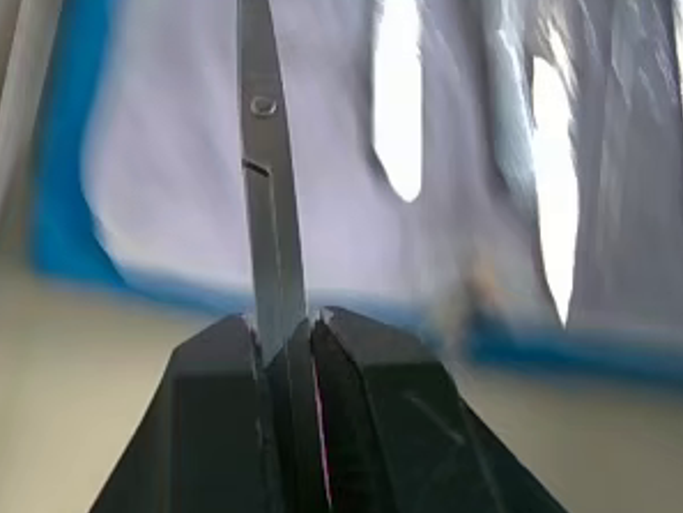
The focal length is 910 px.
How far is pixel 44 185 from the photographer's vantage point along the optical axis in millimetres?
176

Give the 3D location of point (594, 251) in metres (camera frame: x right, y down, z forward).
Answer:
(0.056, -0.001, 0.215)

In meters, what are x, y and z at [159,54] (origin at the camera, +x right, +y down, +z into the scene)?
(-0.040, -0.045, 0.198)

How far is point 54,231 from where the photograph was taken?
17.3 centimetres

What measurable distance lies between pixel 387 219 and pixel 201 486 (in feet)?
0.46

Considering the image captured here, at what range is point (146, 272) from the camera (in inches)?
7.01

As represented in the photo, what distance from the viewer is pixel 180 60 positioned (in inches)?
7.84

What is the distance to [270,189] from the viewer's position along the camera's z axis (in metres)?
0.11

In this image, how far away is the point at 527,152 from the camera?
0.22 metres

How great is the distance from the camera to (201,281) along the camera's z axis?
18.3cm

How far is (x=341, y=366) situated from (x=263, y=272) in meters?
0.02

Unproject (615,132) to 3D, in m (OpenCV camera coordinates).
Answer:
(0.064, -0.029, 0.226)

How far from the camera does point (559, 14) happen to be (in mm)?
232

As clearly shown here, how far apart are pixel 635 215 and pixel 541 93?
0.04 m

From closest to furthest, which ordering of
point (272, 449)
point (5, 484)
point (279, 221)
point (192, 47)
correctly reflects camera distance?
point (272, 449), point (279, 221), point (5, 484), point (192, 47)

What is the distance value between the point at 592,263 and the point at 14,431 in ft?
0.43

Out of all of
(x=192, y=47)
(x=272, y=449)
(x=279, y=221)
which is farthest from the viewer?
(x=192, y=47)

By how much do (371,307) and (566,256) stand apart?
4.8 centimetres

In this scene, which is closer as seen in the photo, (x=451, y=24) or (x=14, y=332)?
(x=14, y=332)

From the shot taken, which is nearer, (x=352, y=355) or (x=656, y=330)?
(x=352, y=355)

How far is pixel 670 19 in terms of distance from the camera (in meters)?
0.24

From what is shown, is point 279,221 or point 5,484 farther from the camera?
point 5,484

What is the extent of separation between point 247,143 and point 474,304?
3.96 inches
